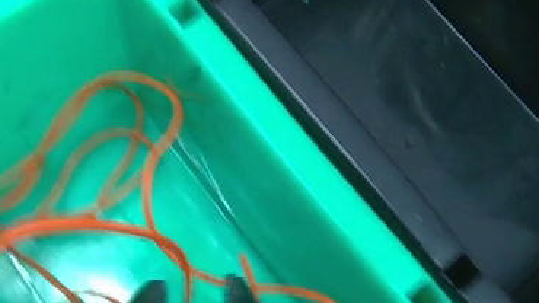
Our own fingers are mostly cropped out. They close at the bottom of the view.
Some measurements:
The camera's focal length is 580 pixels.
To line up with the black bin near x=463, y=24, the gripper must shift right.
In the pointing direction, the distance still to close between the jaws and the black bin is 12 cm.
